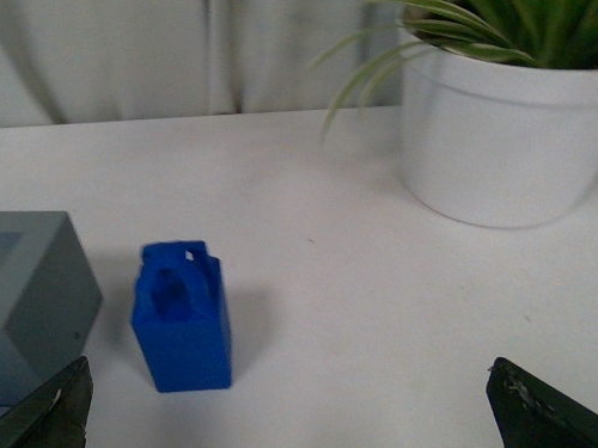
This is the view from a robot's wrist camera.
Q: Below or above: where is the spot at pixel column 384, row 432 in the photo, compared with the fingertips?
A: Below
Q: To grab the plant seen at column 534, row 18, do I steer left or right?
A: Right
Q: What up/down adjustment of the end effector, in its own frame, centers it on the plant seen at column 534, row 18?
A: 0.054 metres up
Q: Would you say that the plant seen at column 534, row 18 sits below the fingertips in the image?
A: No
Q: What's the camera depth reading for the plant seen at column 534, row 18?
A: Approx. 0.310 metres
